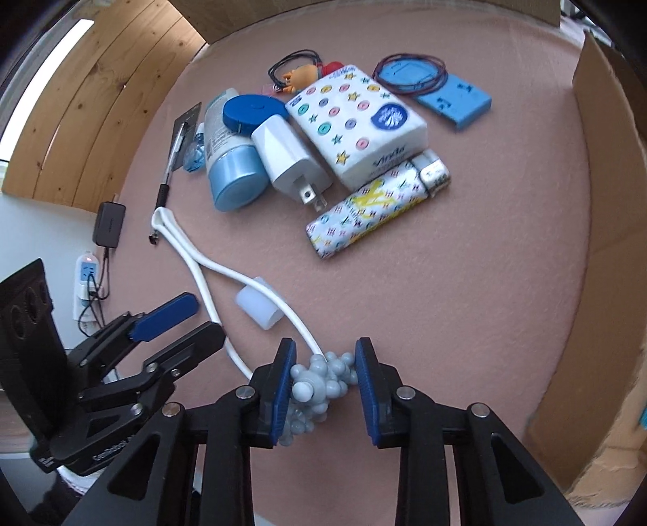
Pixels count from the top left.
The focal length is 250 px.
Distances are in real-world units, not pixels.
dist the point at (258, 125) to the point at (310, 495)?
I get 25.7 centimetres.
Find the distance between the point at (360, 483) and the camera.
Approximately 11.7 centimetres.
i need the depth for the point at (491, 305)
Looks like 10.1 centimetres.
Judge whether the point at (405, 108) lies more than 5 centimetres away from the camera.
Yes
